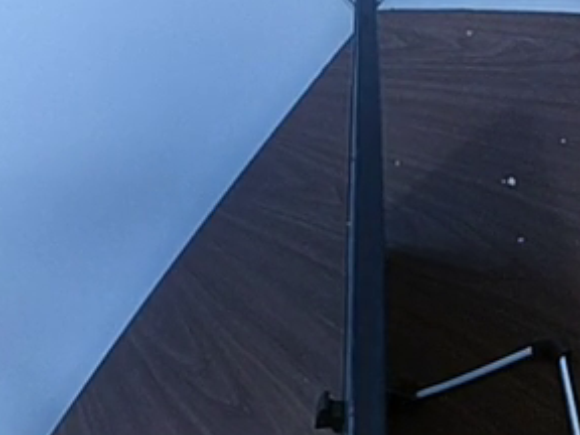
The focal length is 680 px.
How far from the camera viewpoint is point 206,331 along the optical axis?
2.064 ft

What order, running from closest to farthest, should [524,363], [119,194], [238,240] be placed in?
[524,363], [238,240], [119,194]

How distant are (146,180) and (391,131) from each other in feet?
1.01

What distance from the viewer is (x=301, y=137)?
2.376 feet

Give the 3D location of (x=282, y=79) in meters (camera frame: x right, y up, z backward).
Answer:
(-0.010, 0.169, -0.830)

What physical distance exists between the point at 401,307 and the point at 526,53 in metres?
0.24

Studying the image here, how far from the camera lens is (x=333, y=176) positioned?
63.3cm

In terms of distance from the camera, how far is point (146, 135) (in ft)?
2.51

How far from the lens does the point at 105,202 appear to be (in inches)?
29.85

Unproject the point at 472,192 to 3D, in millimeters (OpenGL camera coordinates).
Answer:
(134, 19, -490)

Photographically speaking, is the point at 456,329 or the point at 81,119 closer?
the point at 456,329

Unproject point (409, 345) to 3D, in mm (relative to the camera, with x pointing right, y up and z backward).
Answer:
(80, -85, -446)

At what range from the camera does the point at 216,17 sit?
0.77 meters

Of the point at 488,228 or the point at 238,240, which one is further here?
the point at 238,240

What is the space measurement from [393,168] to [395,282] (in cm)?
12.5

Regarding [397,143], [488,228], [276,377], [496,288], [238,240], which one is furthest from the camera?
[238,240]

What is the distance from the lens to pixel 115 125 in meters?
0.74

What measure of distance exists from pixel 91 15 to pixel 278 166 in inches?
10.44

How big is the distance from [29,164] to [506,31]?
50.7 cm

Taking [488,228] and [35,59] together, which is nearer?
[488,228]

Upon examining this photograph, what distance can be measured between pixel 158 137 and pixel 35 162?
144 millimetres

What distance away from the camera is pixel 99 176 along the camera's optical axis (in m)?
0.75

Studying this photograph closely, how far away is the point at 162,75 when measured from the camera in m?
0.76
